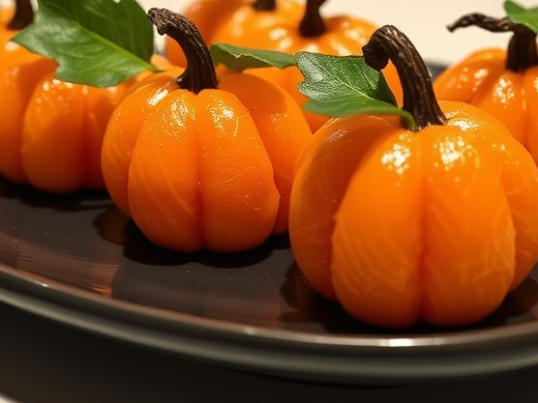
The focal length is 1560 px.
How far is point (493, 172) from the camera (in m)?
0.41
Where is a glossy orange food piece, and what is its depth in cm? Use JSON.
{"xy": [418, 216], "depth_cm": 40.7}
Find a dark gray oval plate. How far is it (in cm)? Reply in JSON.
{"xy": [266, 278], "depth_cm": 43.8}
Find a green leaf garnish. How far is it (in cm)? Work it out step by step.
Location: (91, 36)
Edges: (26, 26), (152, 50)
Apparent size = sqrt((152 - 26)^2 + (50 - 26)^2) = 128 px
Real size: about 4.0 cm
Distance = focal length * real size / apparent size = 1560 * 4.0 / 128 = 48.8 cm
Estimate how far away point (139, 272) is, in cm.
44.2
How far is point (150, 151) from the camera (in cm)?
44.7
